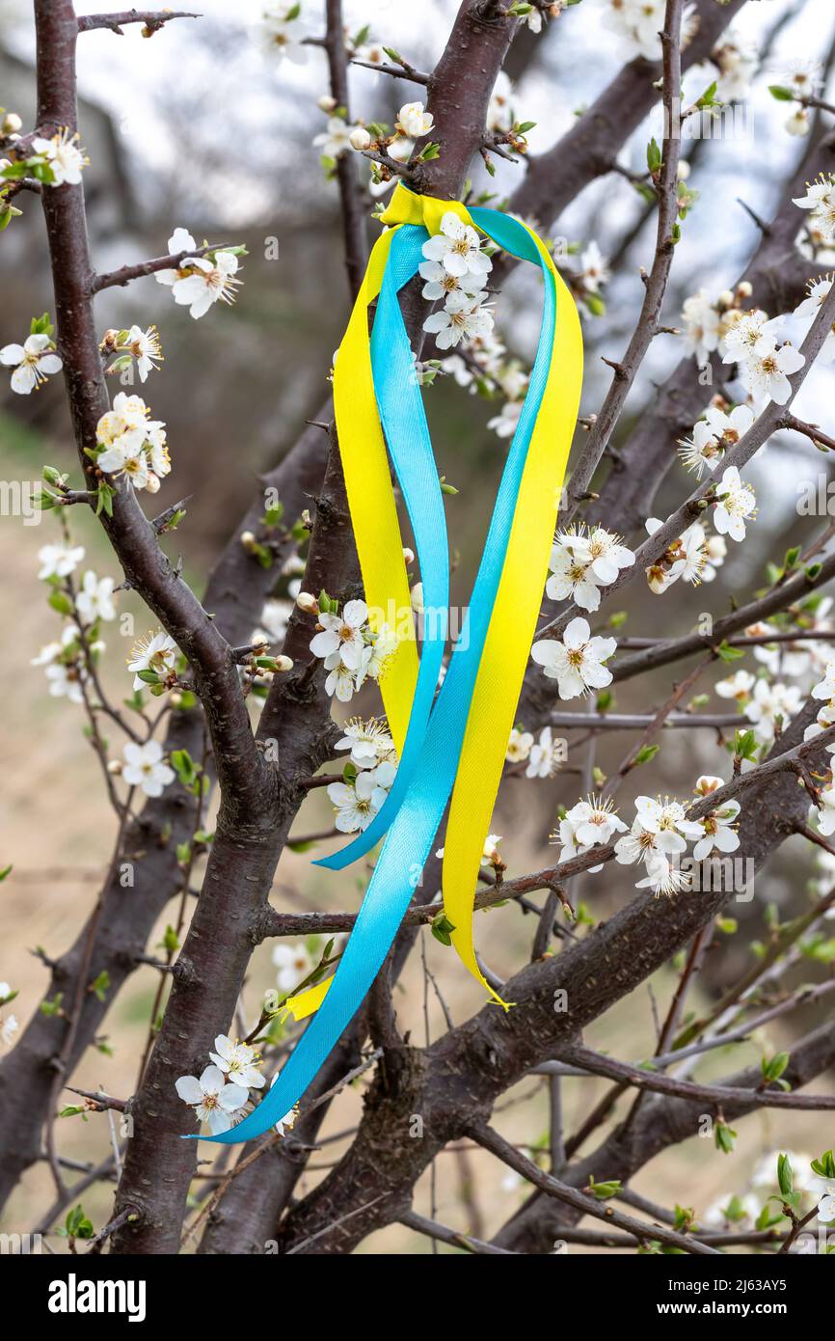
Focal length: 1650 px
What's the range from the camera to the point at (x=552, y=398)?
47.2 centimeters

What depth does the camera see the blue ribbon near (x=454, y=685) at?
45.5 centimeters

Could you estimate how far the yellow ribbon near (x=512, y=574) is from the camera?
44.5 centimeters

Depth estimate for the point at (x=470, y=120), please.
50.0 centimeters

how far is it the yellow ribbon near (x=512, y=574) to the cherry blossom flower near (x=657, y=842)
8.6 centimeters

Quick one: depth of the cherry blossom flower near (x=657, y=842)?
46.0 centimeters

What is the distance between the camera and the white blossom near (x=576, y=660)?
45.9 centimeters

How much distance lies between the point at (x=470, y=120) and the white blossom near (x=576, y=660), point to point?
17.1 centimeters

